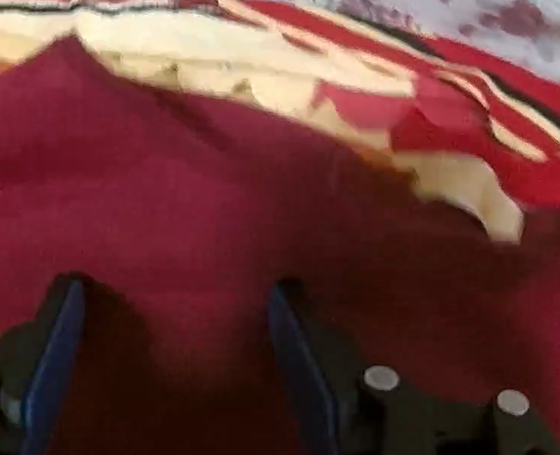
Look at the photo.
depth of the surface at (33, 6) relative to the surface at (116, 298), how much more
Roughly 0.114 m
Range to the surface at (210, 1)?
Roughly 0.216 m
Please determine whether the surface at (469, 250) is closer to the camera than the surface at (412, 90). Yes or no?
Yes
I'd like to know the distance between the surface at (210, 1) and the surface at (109, 104).
Roughly 0.124 m
What's the length of the vector from the surface at (33, 6) to the surface at (412, 90)?
Roughly 0.218 m
Quick one: depth of the surface at (109, 104)?
Roughly 0.122 m
The surface at (446, 425) closer than 0.11 m to the lens? Yes or no?
Yes
Find the real distance, not the image one, between the surface at (469, 250) and the surface at (116, 298).
Roughly 0.103 m
